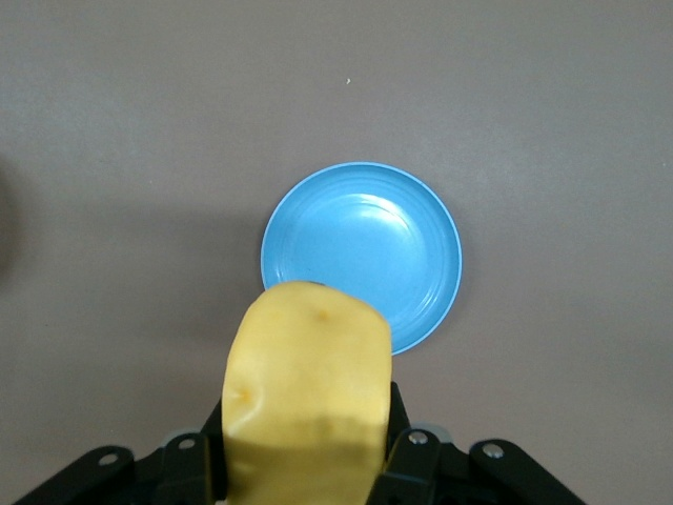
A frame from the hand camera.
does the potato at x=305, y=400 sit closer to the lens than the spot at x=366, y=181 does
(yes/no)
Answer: yes
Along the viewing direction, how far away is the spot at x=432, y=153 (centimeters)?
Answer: 40.1 centimeters
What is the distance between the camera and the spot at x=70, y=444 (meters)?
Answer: 0.479 meters
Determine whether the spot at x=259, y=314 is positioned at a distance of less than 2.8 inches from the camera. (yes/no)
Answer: no
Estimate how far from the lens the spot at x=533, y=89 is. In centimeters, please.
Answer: 38.6 centimeters
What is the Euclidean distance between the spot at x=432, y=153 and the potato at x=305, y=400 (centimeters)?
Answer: 33.2 centimeters
